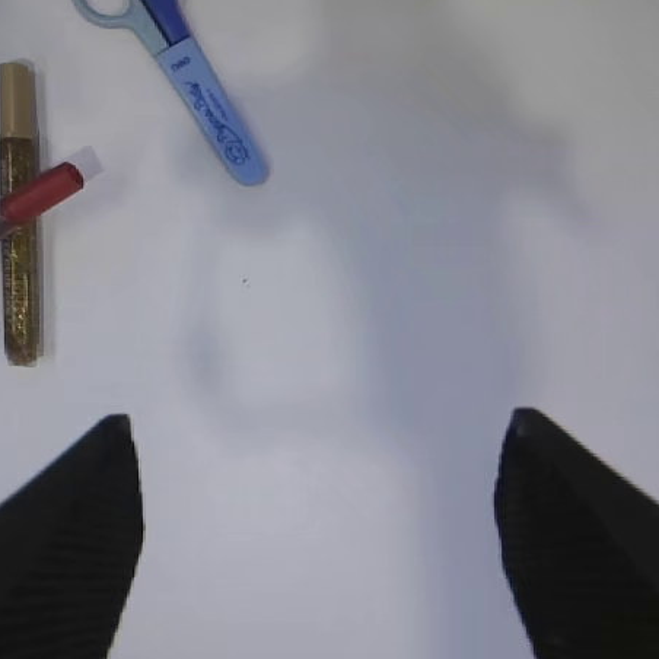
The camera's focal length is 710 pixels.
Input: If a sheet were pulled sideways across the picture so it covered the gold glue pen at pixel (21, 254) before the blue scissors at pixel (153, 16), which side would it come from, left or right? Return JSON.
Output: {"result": "left"}
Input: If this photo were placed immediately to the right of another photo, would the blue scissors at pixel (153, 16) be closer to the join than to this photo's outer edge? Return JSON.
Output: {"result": "yes"}
